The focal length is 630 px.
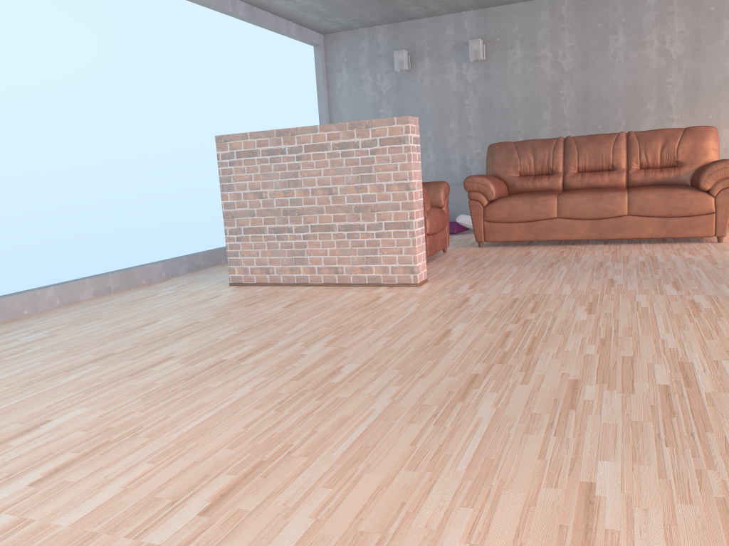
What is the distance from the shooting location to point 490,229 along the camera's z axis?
5.67m

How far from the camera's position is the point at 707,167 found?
196 inches

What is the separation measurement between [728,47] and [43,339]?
657 cm

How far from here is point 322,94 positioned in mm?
7833

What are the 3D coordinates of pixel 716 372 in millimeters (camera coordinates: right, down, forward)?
(1156, 326, 2073)

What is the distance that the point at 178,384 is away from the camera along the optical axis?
91.3 inches

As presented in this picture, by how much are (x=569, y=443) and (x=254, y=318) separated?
2.08m

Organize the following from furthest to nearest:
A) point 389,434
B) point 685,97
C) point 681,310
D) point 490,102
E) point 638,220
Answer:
point 490,102 > point 685,97 > point 638,220 > point 681,310 > point 389,434

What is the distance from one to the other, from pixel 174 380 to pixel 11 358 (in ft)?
3.35

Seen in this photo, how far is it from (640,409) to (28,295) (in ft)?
11.8

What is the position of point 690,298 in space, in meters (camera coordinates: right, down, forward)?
(1.63, 0.13, 3.16)

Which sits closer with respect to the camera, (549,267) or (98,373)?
(98,373)

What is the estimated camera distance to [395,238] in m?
3.99

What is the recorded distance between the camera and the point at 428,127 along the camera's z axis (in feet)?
24.6

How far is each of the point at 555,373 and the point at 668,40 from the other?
221 inches

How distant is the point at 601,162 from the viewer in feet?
19.3

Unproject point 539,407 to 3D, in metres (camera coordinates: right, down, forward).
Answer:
(0.52, 0.40, 1.88)

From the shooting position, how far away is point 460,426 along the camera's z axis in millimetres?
1770

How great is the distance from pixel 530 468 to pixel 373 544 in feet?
1.53

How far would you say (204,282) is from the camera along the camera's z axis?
4755 millimetres

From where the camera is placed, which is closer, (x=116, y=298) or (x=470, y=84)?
(x=116, y=298)

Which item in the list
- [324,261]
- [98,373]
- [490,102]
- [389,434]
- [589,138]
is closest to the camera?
[389,434]

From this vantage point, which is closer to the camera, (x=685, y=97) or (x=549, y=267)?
(x=549, y=267)
